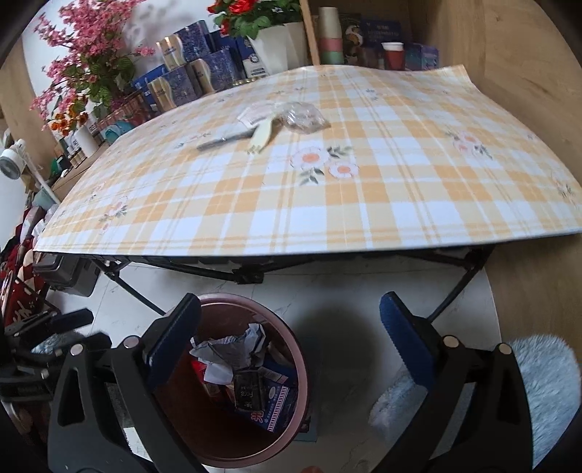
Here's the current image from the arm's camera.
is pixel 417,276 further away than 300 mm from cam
Yes.
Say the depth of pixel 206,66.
Around 644 mm.
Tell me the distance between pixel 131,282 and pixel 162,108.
Around 780 mm.
